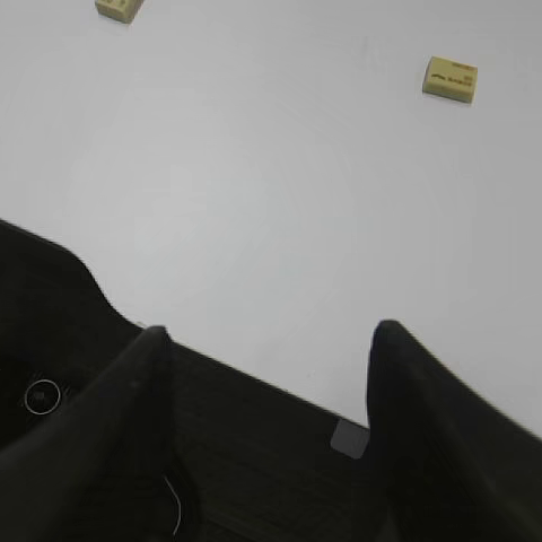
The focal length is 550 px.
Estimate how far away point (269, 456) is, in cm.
95.9
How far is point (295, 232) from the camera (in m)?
0.334
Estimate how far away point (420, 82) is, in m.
0.372
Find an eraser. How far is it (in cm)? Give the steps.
Location: (451, 79)
Edges: (426, 73), (474, 85)
Size in pixels = √((474 − 426)² + (85 − 73)²) = 49 px
True size ≈ 3.2 cm
Distance from the camera = focal length × true size / size in pixels = 550 × 3.2 / 49 = 35.9 cm
